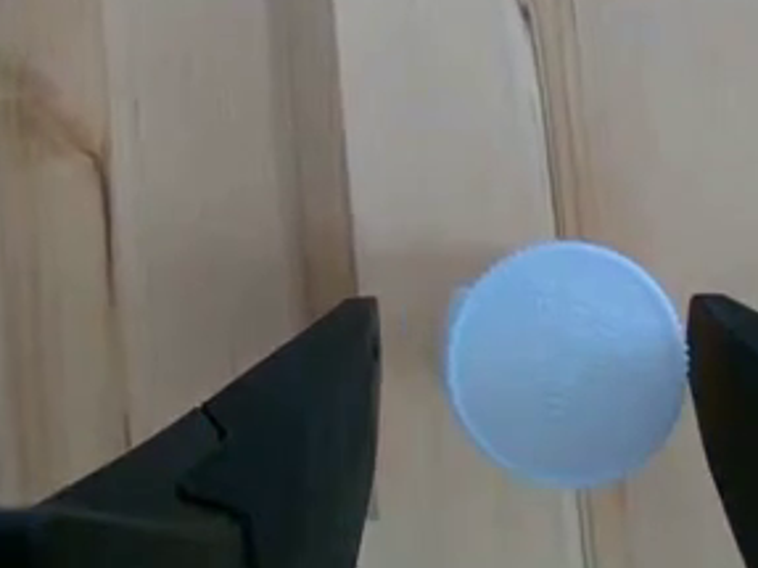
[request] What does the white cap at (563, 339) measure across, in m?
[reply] 0.026 meters
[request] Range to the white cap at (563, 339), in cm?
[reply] 9.3 centimeters
